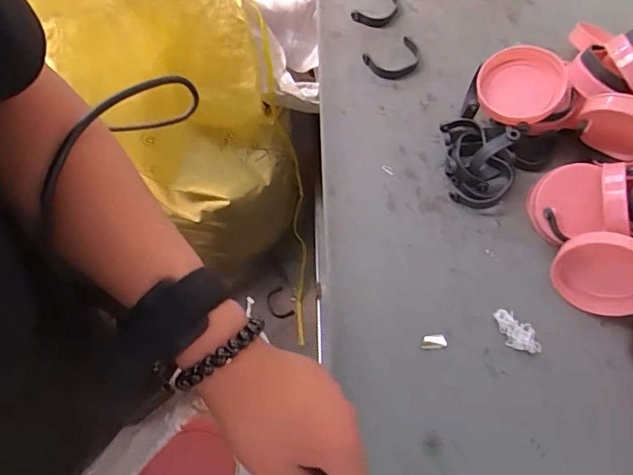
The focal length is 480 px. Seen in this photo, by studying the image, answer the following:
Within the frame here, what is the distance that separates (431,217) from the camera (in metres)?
0.57

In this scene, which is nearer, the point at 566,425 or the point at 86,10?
the point at 566,425

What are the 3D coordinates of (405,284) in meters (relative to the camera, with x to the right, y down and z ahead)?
(0.098, 0.052, 0.534)

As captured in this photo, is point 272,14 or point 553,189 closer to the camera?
point 553,189

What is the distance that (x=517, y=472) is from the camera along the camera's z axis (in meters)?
0.46

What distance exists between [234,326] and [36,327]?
0.12 m

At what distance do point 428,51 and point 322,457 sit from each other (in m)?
0.59

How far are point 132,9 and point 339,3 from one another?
0.30 m

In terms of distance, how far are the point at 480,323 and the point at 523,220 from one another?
14.2cm

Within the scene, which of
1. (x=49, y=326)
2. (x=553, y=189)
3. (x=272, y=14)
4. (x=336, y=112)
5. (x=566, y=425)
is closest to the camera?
(x=49, y=326)

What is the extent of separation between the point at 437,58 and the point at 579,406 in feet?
1.55

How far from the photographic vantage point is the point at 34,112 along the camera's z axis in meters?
0.27

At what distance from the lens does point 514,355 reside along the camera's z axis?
504 millimetres

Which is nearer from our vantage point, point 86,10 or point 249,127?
point 86,10

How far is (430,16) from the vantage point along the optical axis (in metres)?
0.71

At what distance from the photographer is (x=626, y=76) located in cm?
52.2

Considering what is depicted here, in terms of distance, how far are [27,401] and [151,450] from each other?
0.09 m

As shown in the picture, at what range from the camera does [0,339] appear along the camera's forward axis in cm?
28.2

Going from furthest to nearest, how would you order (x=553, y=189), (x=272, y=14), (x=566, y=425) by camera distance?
(x=272, y=14) → (x=553, y=189) → (x=566, y=425)

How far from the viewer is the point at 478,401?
486 millimetres

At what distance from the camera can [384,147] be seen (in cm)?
61.0

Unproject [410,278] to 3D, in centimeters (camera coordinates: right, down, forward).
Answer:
(10.5, 4.6, 53.6)

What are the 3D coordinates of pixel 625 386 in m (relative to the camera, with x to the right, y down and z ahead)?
(0.316, 0.152, 0.492)
